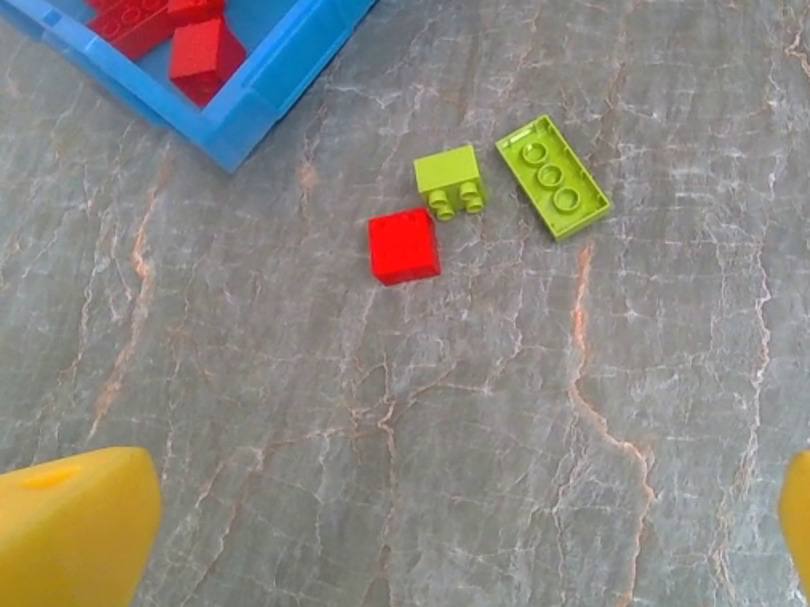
**When the bright blue plastic bin located at <260, 100> is dragged toward the photo's centre, which side of it leads, left or right?**
Right

**Of the right or left border of the picture, which does the bright blue plastic bin located at <260, 100> sit nearer to?**
Left

**To reach the flat yellow-green plate located at <554, 176> from the image centre, should the gripper move away from or towards the image's left edge?**
Away from

